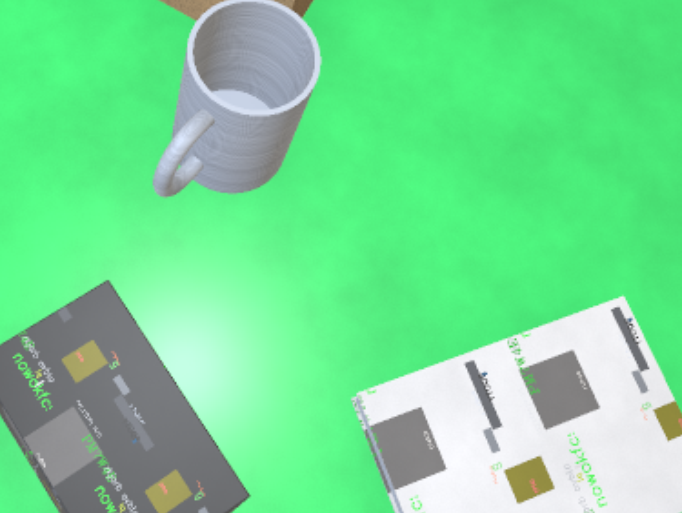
Operator: With the spot at 39,446 as zero, what's the depth of the mug at 244,73 (millimetres)?
Robot: 138 millimeters.
Operator: Give the 3D distance separating the spot at 39,446 and the mug at 244,73. Report lengths in millimetres.
Robot: 248 millimeters.
Operator: 1500 millimeters: is the spot at 422,373 farther than that from the camera? Yes or no?
Robot: No.
Operator: What is the direct line distance between the spot at 506,435 and the spot at 26,295 (millimetres)?
Robot: 270 millimeters.
Operator: I need to know: is the spot at 506,435 over 900 millimeters from the camera? Yes or no?
Robot: No.
Operator: Distance between the spot at 17,348 and the spot at 466,179 please
Report lengths in millimetres.
Robot: 293 millimeters.
Operator: Which sits further from the lens, the spot at 17,348 or the spot at 466,179?
Robot: The spot at 466,179.
